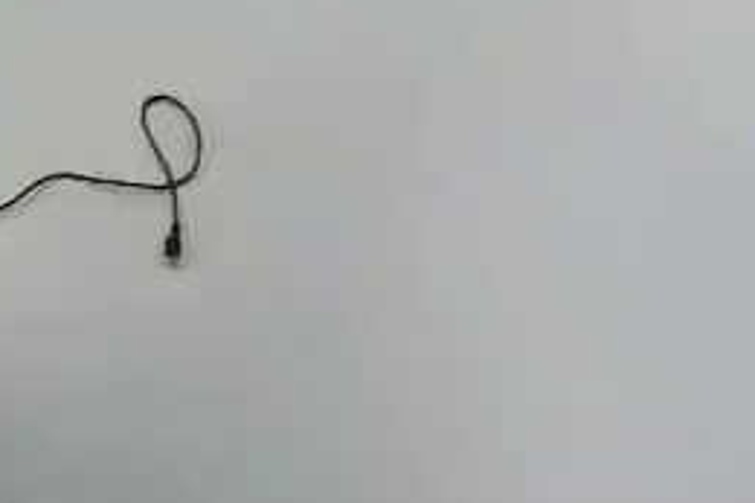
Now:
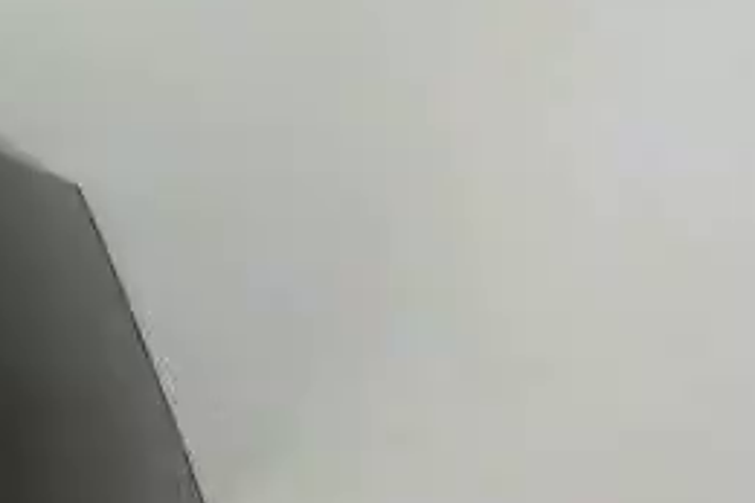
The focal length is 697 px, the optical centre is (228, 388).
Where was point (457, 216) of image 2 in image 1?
out of view
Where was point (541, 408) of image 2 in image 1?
out of view
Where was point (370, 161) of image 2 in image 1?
[306, 497]
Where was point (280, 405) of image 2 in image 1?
out of view
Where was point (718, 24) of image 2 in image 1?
[577, 363]
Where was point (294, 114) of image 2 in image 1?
[236, 464]
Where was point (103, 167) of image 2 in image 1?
out of view
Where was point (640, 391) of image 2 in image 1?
out of view
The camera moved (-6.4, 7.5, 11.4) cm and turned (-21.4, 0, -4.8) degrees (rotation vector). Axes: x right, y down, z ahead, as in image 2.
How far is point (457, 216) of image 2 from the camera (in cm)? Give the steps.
In image 1: out of view, so can't triangulate
Estimated depth ≈ 87.3 cm
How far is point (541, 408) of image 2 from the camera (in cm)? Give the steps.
In image 1: out of view, so can't triangulate
Estimated depth ≈ 90.5 cm
